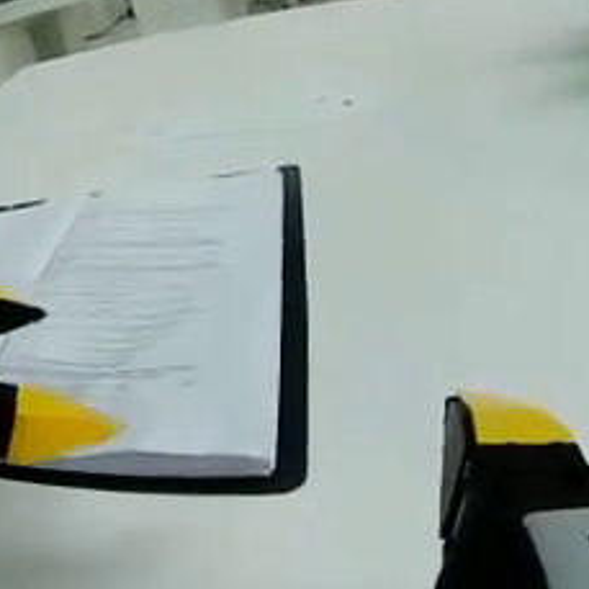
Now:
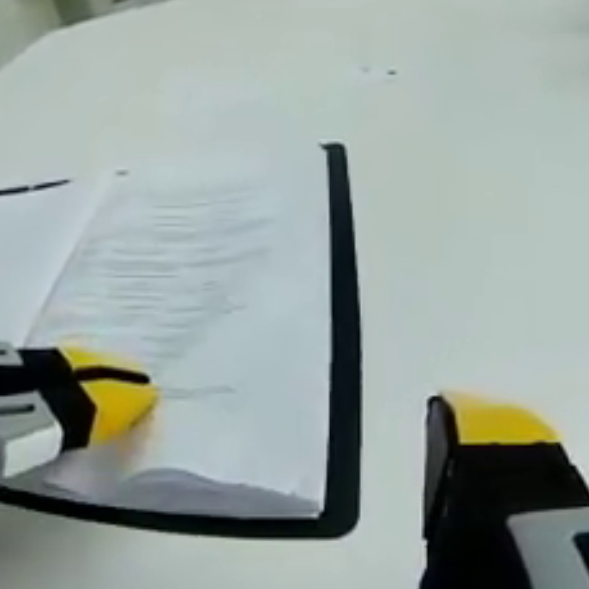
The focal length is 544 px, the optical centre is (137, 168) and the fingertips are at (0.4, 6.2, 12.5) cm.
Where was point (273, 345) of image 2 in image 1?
[230, 338]
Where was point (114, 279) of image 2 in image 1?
[85, 285]
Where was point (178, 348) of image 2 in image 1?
[143, 342]
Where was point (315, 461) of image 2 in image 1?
[266, 431]
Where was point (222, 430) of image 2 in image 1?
[183, 407]
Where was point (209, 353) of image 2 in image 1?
[172, 345]
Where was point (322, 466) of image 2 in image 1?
[272, 433]
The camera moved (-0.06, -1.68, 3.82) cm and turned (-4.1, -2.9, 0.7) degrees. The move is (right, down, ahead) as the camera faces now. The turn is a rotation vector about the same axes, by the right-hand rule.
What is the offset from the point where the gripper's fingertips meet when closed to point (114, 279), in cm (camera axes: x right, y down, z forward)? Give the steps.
Match in image 1: (85, 285)
Lens distortion: small
Without the rotation = (85, 285) rotated by (4.1, 2.9, -0.7) degrees = (114, 245)
Disparity in y = 245 − 279 = -34 px
Pixels from centre = 245 − 168 = 77 px
Depth = (focal length × move down − pixels from centre × move ahead) ÷ disparity = (544 × (-1.68) − 77 × 3.82) ÷ (-34) = (-913.92 − 294.14) ÷ (-34) = -1208.06 ÷ (-34) = 35.5 cm
Right of the camera = (x − centre x) × depth ÷ focal length = (114 − 137) × 35.5 ÷ 544 = -1.5 cm
Down from the camera = (y − centre y) × depth ÷ focal length = (279 − 168) × 35.5 ÷ 544 = 7.2 cm
From the fingertips = (right, down, depth) − fingertips = (-1.5, 7.2, 35.5) − (0.4, 6.2, 12.5) = (-1.9, 1.0, 23.0) cm
Would the fingertips close on that exact spot? no
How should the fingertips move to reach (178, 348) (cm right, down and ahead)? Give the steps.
Match in image 1: (143, 342)
Lens distortion: small
Without the rotation = (143, 342) rotated by (4.1, 2.9, -0.7) degrees = (172, 300)
Disparity in y = 300 − 348 = -48 px
Pixels from centre = 300 − 168 = 132 px
Depth = (focal length × move down − pixels from centre × move ahead) ÷ disparity = (544 × (-1.68) − 132 × 3.82) ÷ (-48) = (-913.92 − 504.24) ÷ (-48) = -1418.16 ÷ (-48) = 29.5 cm
Right of the camera ≈ 2.3 cm
Down from the camera ≈ 10.2 cm
From the fingertips = (right, down, depth) − fingertips = (2.3, 10.2, 29.5) − (0.4, 6.2, 12.5) = (1.9, 4.0, 17.0) cm
Would the fingertips close on that exact spot? no
